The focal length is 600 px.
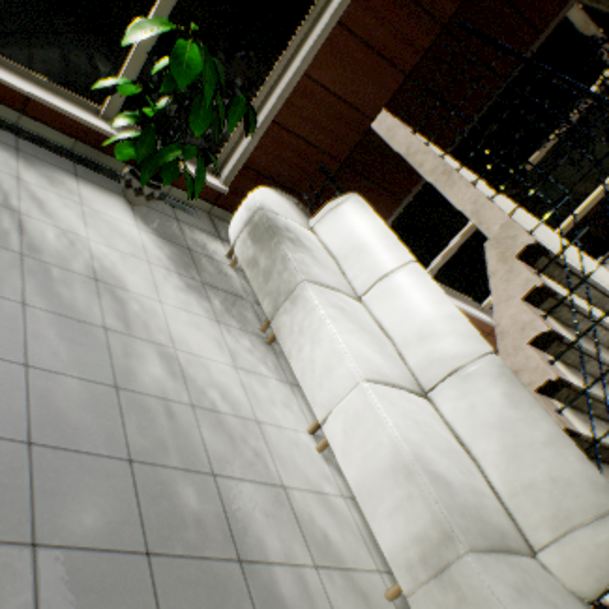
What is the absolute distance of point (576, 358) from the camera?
15.4ft

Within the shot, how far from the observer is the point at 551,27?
637 centimetres

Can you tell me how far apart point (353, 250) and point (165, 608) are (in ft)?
11.4

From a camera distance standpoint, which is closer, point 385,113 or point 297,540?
point 297,540

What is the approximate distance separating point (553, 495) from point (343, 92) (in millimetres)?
4107

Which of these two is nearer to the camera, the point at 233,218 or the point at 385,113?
the point at 233,218

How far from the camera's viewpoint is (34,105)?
492cm

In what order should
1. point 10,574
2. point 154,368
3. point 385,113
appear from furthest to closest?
point 385,113, point 154,368, point 10,574

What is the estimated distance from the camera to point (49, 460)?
2483 millimetres

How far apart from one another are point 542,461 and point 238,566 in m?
1.86

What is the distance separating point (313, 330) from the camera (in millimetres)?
4255

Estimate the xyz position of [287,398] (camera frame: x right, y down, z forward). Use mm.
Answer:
(-143, 677, 4254)

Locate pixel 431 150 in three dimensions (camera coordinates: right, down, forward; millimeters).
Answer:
(1087, -1348, 5617)

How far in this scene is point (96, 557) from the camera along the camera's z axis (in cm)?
227

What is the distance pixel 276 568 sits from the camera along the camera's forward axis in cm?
288

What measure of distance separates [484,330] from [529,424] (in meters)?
5.66

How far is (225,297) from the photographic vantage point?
4900 millimetres

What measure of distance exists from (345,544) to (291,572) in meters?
0.54

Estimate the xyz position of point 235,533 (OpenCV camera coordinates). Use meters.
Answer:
(-0.35, 1.13, 2.88)

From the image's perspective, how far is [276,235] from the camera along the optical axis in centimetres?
500

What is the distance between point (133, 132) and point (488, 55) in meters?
3.59

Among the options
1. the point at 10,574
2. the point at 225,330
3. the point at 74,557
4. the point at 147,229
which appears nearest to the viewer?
the point at 10,574

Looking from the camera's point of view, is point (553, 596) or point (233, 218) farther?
point (233, 218)
